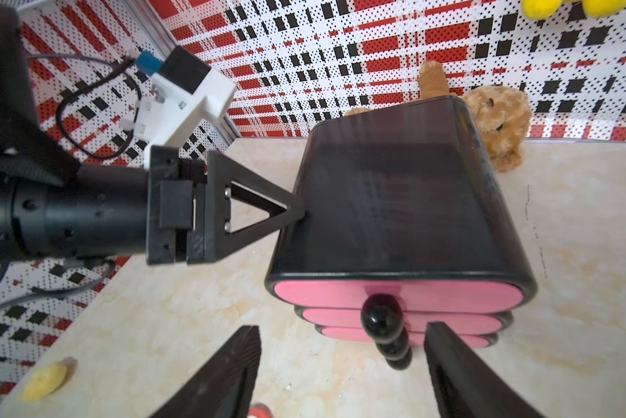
How far away from the fingertips is the round black knob seen at column 380, row 311? Answer in centimetres.
Answer:
7.3 centimetres
